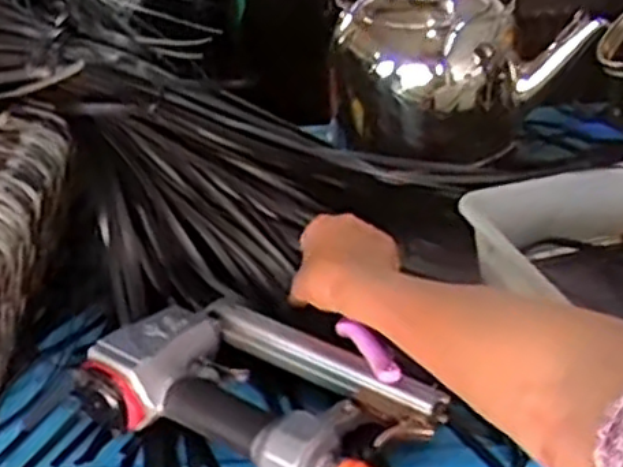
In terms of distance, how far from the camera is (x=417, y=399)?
0.625 m

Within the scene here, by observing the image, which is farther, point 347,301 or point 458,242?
point 458,242

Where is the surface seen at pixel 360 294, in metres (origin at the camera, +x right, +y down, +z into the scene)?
(0.035, 0.044, 0.622)

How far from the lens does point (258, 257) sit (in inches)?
30.39

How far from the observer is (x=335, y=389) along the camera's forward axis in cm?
65.6

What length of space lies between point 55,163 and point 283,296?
0.224m

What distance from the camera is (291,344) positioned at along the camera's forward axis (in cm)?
68.0

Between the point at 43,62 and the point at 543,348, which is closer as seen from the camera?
the point at 543,348

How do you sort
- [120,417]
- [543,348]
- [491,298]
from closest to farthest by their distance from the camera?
1. [543,348]
2. [491,298]
3. [120,417]

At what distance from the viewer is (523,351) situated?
18.79 inches

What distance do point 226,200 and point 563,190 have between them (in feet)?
0.998

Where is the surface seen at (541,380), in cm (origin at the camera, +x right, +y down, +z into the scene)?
(12.0, 7.7, 45.2)

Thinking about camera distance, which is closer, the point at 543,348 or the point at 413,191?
the point at 543,348

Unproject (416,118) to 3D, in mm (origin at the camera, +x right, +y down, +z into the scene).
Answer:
(110, -121, 916)

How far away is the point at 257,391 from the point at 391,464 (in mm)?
122

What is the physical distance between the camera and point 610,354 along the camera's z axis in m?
0.432

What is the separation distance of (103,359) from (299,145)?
28.6cm

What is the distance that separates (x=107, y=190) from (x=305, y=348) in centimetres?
23.2

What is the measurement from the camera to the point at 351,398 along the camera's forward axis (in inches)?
25.31

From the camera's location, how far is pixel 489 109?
0.952 metres

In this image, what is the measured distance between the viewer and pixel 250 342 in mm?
691

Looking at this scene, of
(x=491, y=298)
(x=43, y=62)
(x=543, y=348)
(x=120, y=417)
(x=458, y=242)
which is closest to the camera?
(x=543, y=348)

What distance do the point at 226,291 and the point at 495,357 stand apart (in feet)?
1.053
